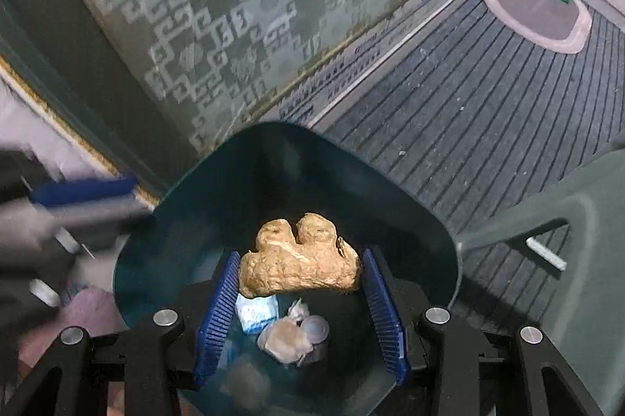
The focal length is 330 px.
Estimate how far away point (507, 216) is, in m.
0.25
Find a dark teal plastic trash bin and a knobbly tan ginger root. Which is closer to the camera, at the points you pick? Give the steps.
Dark teal plastic trash bin: pixel (286, 183), depth ≈ 34.9 cm
Knobbly tan ginger root: pixel (299, 263), depth ≈ 11.2 cm
Comparison: 11.2 < 34.9
Closer to the camera: knobbly tan ginger root
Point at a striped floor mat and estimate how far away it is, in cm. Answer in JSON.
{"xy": [489, 108], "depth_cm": 58.7}
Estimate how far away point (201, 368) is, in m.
0.07
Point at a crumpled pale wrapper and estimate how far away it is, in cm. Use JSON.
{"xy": [286, 340], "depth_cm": 40.4}
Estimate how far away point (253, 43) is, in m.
0.36
